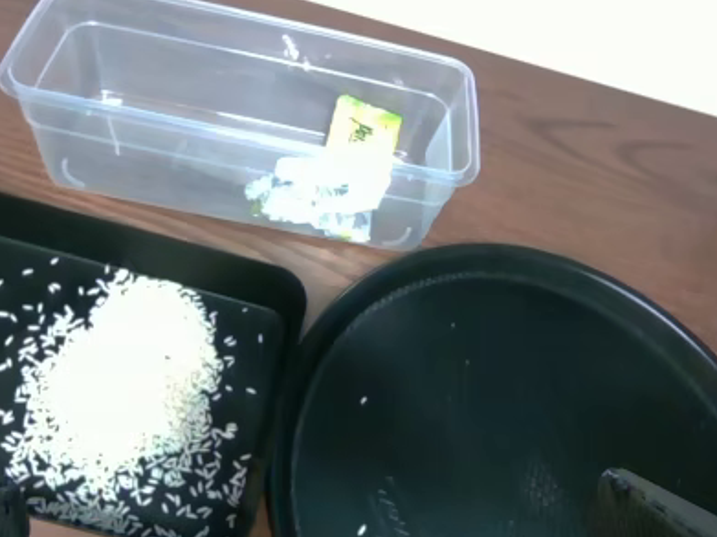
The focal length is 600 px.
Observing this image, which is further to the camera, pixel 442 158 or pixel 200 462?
pixel 442 158

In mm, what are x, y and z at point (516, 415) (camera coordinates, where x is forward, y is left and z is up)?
(419, -108, -102)

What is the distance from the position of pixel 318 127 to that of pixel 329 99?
0.101 feet

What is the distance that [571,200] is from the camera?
559 mm

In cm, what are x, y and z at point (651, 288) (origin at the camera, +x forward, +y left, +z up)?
(52.0, -24.5, -1.8)

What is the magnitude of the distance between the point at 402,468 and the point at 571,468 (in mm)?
118

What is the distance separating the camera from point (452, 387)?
16.47 inches

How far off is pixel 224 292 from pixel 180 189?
8.3 cm

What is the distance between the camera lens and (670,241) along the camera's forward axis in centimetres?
55.8

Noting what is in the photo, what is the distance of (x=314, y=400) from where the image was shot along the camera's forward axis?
386mm

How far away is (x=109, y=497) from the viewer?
1.064ft

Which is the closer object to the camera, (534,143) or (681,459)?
(681,459)

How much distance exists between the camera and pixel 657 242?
553 millimetres

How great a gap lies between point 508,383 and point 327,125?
0.857 feet

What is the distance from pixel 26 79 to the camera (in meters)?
0.379

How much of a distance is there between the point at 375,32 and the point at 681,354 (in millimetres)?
422

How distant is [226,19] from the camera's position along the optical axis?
446mm

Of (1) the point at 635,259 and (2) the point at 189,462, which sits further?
(1) the point at 635,259

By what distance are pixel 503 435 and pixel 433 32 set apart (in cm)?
43.9

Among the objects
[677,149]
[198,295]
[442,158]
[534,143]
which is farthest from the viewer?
[677,149]

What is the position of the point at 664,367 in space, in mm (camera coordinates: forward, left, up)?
(473, -234, -77)

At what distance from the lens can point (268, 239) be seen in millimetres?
456

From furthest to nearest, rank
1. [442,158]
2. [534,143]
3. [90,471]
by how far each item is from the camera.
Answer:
[534,143] → [442,158] → [90,471]
